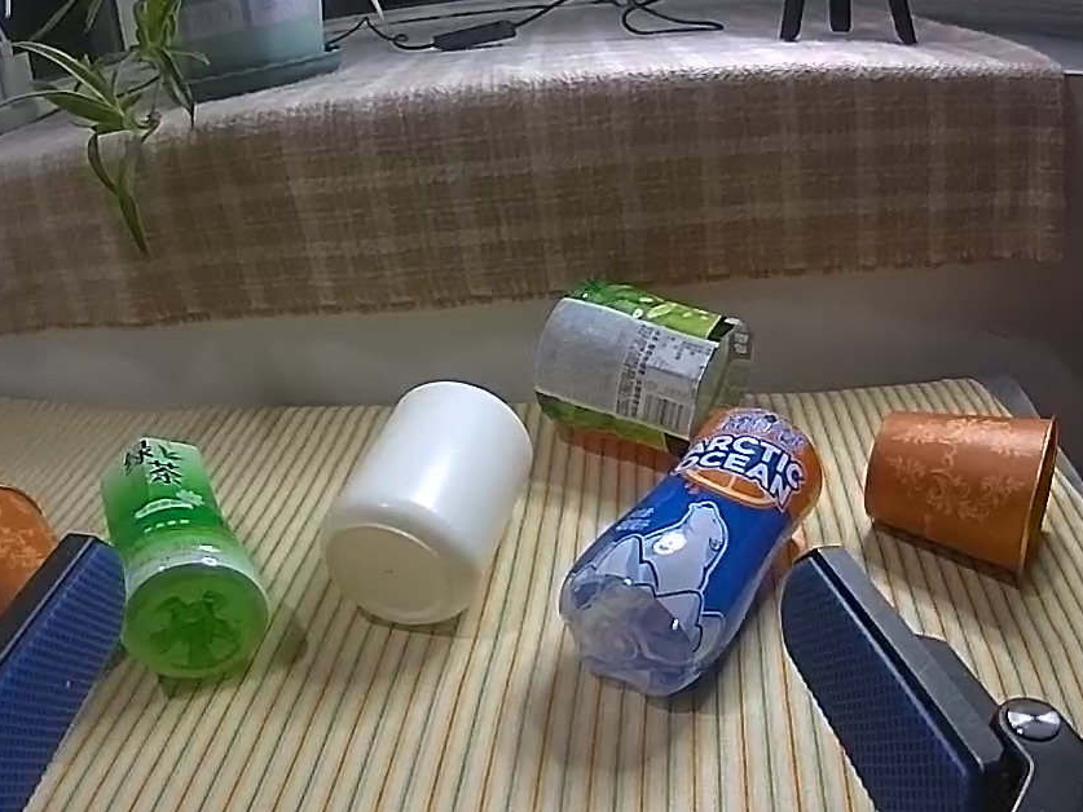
Input: With x counting up from the image's left edge, would assigning the white cup's x to the blue Arctic Ocean bottle at [686, 563] by mistake give an x that is too small or too large?
Output: Too small.
Input: Scanning the photo from the right edge inward, does the white cup show up earlier than the blue Arctic Ocean bottle at [686, 563]?
Output: No.
